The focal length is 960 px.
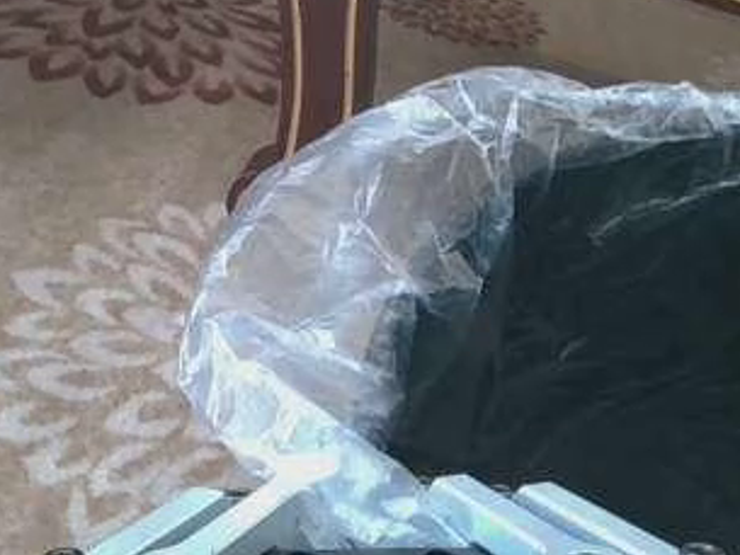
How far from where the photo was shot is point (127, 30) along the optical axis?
1.06 meters

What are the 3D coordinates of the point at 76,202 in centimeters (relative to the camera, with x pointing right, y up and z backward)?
(-24.9, 6.4, -79.2)

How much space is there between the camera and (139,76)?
3.244 feet

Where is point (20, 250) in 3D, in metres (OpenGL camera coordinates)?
(-0.272, 0.021, -0.726)

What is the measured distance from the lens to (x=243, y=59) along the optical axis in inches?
42.58

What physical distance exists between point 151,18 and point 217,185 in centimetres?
34.4

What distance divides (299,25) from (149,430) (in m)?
0.32

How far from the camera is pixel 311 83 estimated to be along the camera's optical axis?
73.3 cm

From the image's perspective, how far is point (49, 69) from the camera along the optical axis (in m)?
0.95

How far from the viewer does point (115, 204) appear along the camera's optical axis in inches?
31.65

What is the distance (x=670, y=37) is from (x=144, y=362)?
1132 mm

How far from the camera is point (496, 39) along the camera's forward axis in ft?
4.36

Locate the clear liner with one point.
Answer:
[345,262]

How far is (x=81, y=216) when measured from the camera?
0.78m
